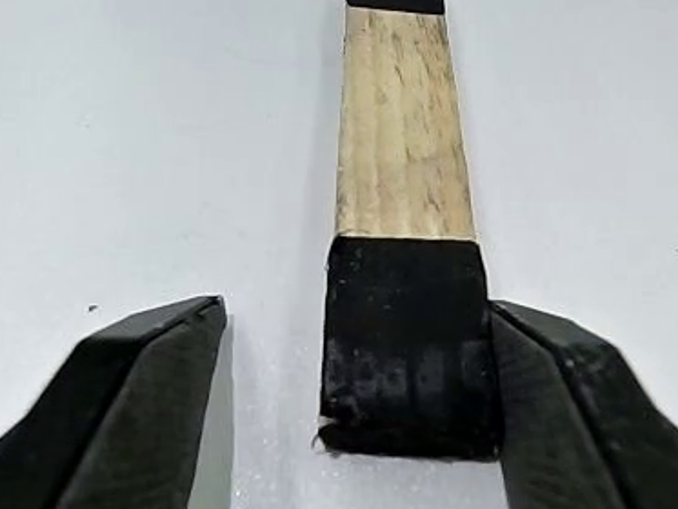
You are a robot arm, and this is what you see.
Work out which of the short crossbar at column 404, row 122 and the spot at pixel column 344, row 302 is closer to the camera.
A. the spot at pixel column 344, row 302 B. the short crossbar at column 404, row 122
A.
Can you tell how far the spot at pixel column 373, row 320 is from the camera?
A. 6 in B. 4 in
B.
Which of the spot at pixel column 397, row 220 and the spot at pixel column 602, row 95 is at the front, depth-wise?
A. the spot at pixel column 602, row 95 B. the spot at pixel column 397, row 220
B.
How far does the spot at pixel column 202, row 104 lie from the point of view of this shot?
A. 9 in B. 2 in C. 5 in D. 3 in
C.
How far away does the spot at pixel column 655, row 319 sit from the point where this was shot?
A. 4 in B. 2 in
A.
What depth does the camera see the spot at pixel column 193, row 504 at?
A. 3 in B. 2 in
A.
